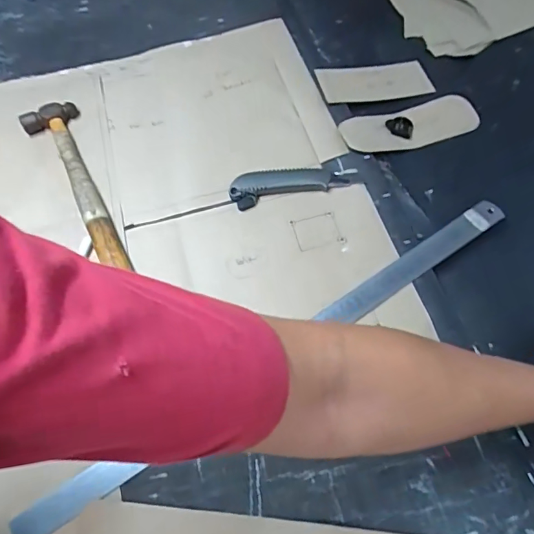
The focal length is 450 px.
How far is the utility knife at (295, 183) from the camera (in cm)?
55.8
